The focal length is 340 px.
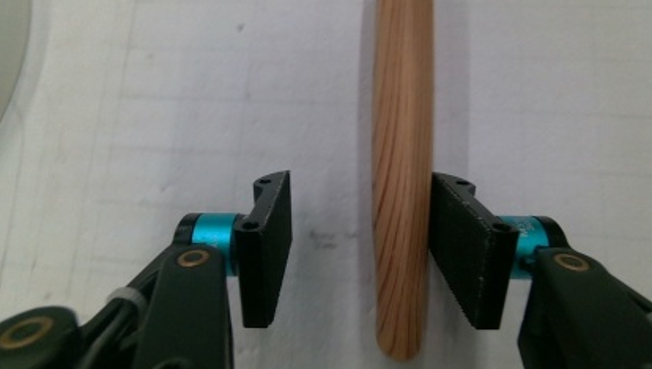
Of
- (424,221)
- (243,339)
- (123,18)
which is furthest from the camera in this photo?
(123,18)

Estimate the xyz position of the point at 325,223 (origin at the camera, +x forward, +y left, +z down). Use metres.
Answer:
(0.113, 0.000, 0.013)

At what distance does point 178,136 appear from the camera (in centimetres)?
12.2

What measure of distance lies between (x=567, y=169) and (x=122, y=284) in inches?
6.00

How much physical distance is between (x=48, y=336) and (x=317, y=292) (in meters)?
0.072

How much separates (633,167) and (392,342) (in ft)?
0.311

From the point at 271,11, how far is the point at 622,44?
0.401ft

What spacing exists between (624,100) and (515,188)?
0.047 m

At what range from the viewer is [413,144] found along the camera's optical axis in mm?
98

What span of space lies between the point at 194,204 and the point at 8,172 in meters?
0.072

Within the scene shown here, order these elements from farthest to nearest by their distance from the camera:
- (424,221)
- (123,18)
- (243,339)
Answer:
(123,18), (243,339), (424,221)

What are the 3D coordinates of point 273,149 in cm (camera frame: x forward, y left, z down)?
(11.8, 1.8, -1.2)

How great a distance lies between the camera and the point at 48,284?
0.384ft

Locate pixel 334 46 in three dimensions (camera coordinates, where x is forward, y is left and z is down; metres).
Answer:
(0.122, -0.003, -0.049)

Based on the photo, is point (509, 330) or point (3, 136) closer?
point (509, 330)

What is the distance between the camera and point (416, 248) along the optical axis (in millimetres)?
88

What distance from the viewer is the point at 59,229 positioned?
0.120m

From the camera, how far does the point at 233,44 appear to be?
0.411ft

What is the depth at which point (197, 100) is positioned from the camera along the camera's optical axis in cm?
12.3

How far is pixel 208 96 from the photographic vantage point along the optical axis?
0.123 metres

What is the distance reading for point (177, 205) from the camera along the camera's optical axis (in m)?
0.118

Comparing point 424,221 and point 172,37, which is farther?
point 172,37

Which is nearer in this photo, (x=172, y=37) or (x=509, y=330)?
(x=509, y=330)
